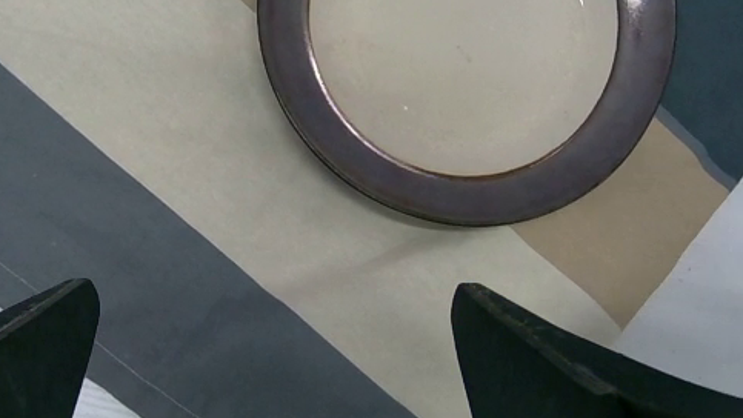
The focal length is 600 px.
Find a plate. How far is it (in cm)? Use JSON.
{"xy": [468, 0], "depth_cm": 32.5}
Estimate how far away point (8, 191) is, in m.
0.312
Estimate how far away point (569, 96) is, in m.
0.328
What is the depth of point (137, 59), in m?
0.316
